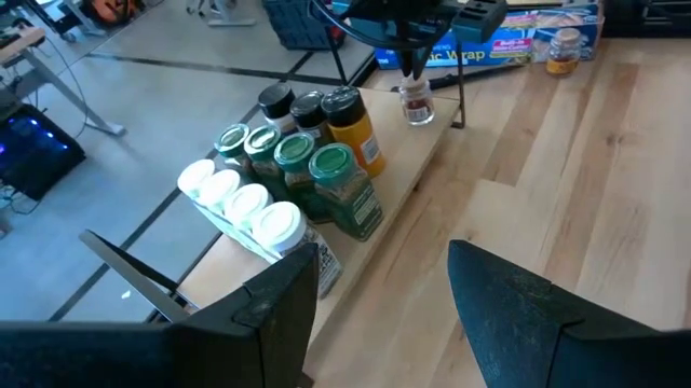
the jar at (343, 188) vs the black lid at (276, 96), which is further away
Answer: black lid
